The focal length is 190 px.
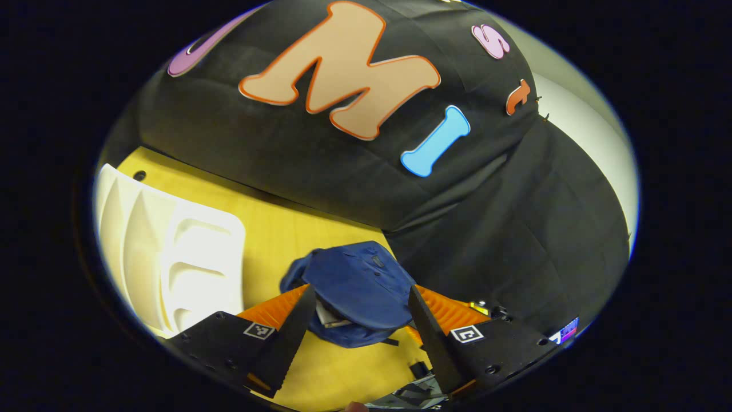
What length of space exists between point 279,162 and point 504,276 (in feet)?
3.792

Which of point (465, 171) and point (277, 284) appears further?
point (465, 171)

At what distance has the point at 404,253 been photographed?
3.167 feet

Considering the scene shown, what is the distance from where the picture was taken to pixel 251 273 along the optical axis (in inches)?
13.04

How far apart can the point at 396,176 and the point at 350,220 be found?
1.030ft

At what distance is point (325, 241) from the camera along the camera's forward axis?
0.583 m

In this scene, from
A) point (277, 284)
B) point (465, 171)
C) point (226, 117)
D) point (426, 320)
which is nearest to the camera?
point (426, 320)

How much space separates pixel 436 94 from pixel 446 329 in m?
0.501

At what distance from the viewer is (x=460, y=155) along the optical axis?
552 mm

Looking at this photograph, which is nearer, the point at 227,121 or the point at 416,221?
the point at 227,121

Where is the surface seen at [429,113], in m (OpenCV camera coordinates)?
(0.165, -0.284, 0.395)

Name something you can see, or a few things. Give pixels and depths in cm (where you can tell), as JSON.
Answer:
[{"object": "white ridged bookshelf", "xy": [171, 251]}, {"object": "blue schoolbag", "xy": [359, 280]}, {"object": "yellow table", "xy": [281, 229], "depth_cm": 49.0}]

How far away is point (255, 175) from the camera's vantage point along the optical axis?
42.2 centimetres

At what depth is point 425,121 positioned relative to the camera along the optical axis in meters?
0.413

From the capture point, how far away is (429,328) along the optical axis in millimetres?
85

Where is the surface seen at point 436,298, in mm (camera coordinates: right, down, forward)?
(52, 75, 114)

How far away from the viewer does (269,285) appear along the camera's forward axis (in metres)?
0.340

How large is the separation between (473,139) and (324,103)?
0.493 meters
